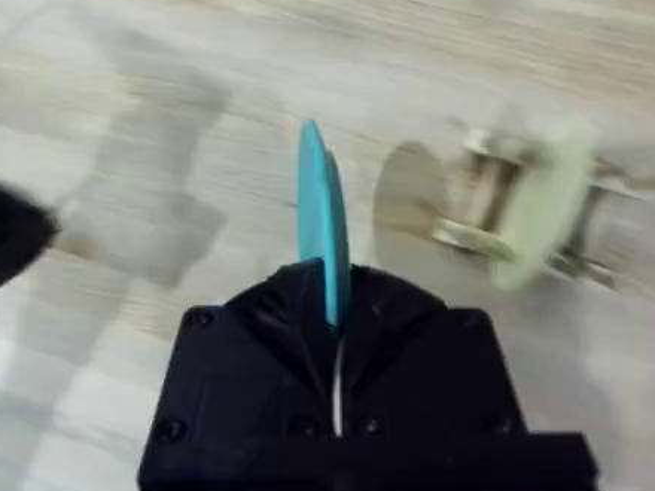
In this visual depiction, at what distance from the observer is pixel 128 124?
45.2 centimetres

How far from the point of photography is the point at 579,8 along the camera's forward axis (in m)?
0.378

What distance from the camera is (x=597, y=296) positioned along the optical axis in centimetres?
38.8

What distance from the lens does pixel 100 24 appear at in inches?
17.83

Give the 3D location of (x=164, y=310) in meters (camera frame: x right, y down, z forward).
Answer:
(-0.136, 0.054, 0.455)

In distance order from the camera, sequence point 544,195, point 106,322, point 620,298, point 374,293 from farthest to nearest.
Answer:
point 106,322 > point 620,298 > point 544,195 > point 374,293

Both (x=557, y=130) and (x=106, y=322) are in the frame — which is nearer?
(x=557, y=130)

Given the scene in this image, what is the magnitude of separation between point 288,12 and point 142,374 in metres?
0.319

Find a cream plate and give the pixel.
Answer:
(560,201)

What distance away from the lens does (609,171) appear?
379mm

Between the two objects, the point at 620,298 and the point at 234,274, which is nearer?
the point at 620,298

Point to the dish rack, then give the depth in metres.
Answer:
(489, 214), 0.389 metres

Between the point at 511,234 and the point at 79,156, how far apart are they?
355 mm

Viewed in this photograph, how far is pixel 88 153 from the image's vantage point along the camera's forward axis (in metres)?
0.461

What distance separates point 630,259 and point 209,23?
365 mm

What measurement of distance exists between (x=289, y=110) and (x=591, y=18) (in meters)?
0.226

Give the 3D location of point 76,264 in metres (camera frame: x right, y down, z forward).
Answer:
(-0.215, 0.016, 0.468)

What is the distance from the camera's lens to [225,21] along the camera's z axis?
431 mm

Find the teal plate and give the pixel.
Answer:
(323,222)

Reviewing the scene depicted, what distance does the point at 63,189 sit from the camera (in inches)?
18.41
